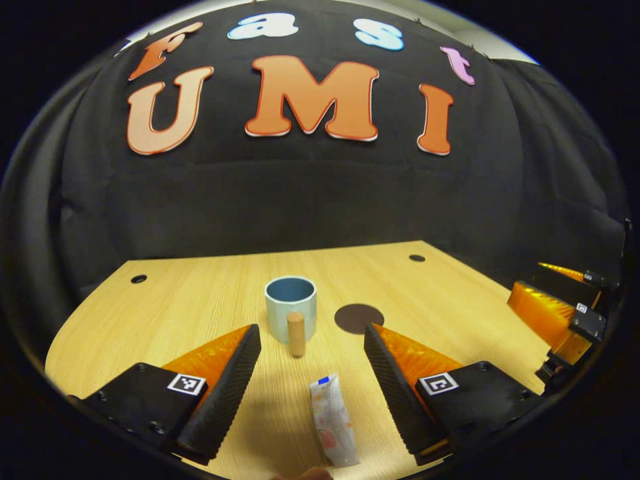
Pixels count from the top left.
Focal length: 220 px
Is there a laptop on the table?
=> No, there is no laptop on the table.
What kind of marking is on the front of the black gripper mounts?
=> Black-and-white square marker
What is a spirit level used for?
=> A spirit level is used to check whether a surface is perfectly horizontal or vertical.
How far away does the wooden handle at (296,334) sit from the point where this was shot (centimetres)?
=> Approx. 23.6 centimeters
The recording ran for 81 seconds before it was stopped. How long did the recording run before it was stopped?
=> 81 seconds
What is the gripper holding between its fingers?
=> Nothing
